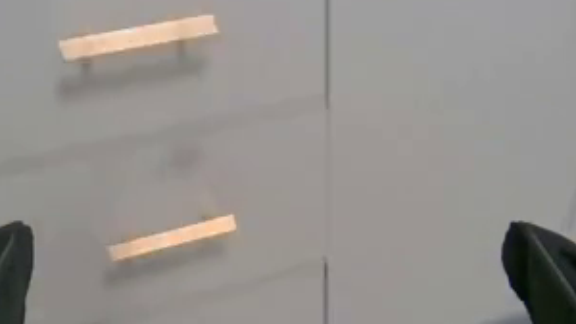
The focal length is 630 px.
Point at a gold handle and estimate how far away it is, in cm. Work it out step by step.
Pixel: (85, 46)
Edges: (61, 52), (216, 24)
Apparent span = √((216 − 61)² + (52 − 24)²) = 158 px
True span ≈ 16.3 cm
Distance = focal length × true span / apparent span = 630 × 16.3 / 158 = 65.0 cm
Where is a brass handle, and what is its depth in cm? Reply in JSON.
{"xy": [217, 227], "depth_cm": 80.3}
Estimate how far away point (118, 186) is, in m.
0.73
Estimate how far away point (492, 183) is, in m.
0.96
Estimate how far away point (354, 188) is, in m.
0.87
